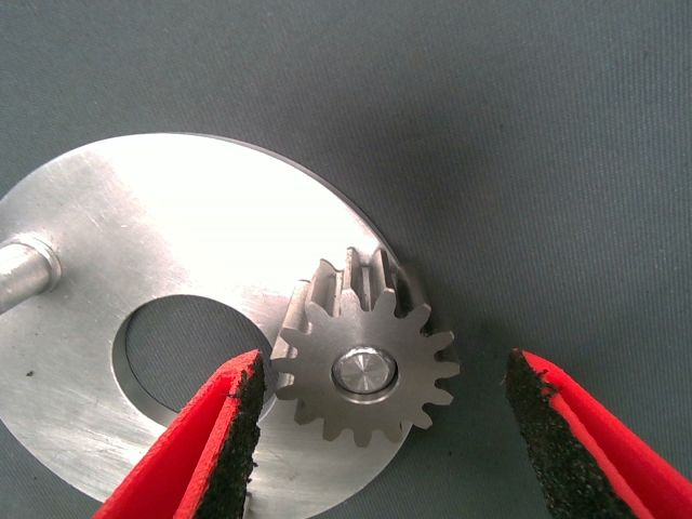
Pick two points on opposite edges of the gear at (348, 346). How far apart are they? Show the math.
True size ≈ 4.2 cm
Endpoints: (299, 286), (411, 422)
Apparent size = √((411 − 299)² + (422 − 286)²) = 176 px
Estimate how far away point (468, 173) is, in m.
0.105
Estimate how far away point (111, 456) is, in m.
0.132
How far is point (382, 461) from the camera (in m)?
0.131
